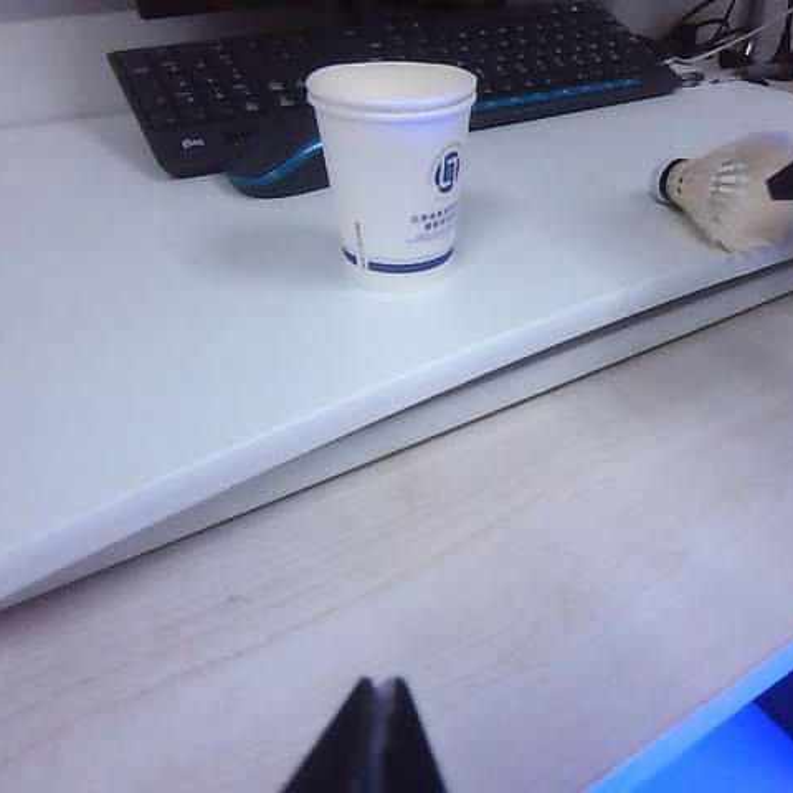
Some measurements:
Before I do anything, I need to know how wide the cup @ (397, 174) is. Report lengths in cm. approx. 6.0cm
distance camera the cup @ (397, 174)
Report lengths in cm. approx. 31.6cm
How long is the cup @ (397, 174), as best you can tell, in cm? approx. 9.5cm
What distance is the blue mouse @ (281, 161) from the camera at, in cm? approx. 43.7cm
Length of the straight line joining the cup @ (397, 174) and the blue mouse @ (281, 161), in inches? approx. 5.9in
